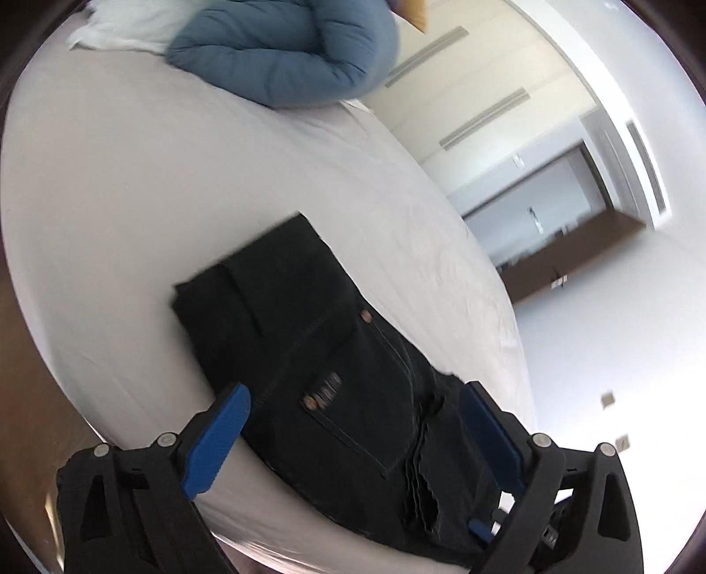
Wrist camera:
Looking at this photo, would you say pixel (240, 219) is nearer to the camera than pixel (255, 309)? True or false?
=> False
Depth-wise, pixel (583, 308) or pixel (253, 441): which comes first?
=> pixel (253, 441)
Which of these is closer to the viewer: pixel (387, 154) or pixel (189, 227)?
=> pixel (189, 227)
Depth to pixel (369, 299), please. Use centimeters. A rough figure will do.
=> 34
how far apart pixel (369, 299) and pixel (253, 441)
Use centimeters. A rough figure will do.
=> 23
